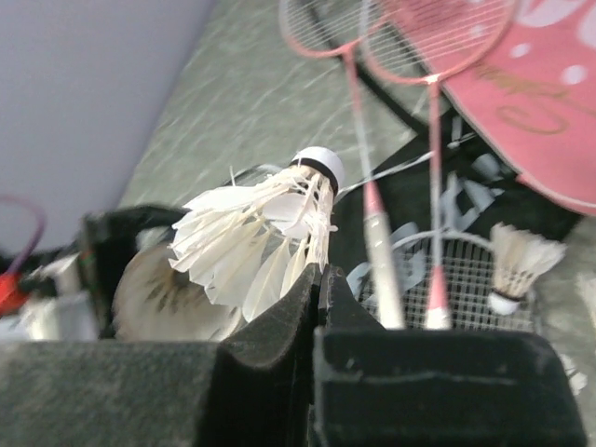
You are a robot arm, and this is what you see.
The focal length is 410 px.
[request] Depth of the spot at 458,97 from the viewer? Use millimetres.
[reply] ~433 millimetres
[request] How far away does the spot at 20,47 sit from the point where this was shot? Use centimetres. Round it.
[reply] ~64 centimetres
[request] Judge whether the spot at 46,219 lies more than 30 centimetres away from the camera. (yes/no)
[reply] yes
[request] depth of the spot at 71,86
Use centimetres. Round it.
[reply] ~71 centimetres
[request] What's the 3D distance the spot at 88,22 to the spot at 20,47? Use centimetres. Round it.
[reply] ~11 centimetres
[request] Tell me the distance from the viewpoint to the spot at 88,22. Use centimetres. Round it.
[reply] ~69 centimetres
